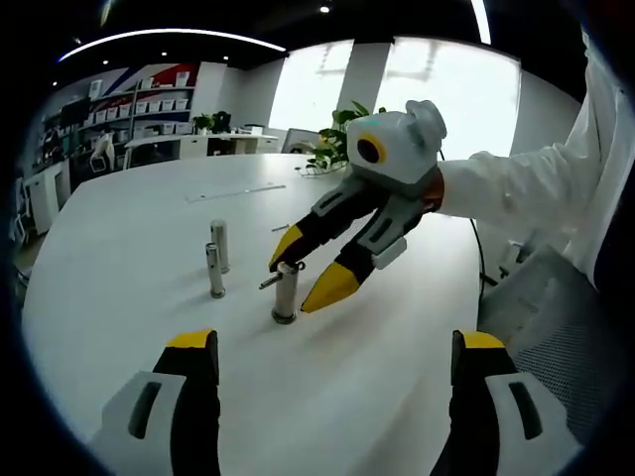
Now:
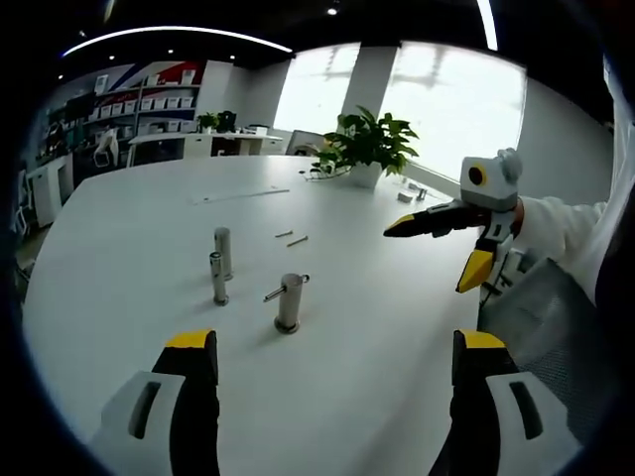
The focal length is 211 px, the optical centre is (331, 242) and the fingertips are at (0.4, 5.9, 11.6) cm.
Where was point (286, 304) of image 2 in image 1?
[282, 294]
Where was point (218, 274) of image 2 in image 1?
[214, 265]
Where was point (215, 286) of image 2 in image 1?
[212, 278]
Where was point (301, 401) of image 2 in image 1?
[300, 390]
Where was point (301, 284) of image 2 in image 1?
[297, 271]
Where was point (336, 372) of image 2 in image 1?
[335, 360]
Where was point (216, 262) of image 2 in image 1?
[212, 253]
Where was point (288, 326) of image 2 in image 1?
[285, 316]
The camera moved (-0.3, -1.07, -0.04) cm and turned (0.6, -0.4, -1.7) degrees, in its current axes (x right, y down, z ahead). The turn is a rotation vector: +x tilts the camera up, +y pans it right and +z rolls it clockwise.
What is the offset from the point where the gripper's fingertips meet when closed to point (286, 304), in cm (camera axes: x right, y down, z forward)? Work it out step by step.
Match in image 1: (282, 294)
Lens distortion: too large to triangulate
Estimated depth ≈ 18.4 cm
Right of the camera ≈ -4.2 cm
Down from the camera ≈ 5.7 cm
From the fingertips = (right, down, depth) - fingertips = (-4.2, 5.7, 18.4) - (0.4, 5.9, 11.6) = (-4.6, -0.2, 6.8) cm
Is that point where the fingertips would close? no
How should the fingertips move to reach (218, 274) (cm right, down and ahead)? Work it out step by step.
Match in image 1: (214, 265)
Lens distortion: too large to triangulate
Estimated depth ≈ 18.5 cm
Right of the camera ≈ -11.1 cm
Down from the camera ≈ 3.1 cm
From the fingertips = (right, down, depth) - fingertips = (-11.1, 3.1, 18.5) - (0.4, 5.9, 11.6) = (-11.5, -2.8, 6.9) cm
Is that point where the fingertips would close? no
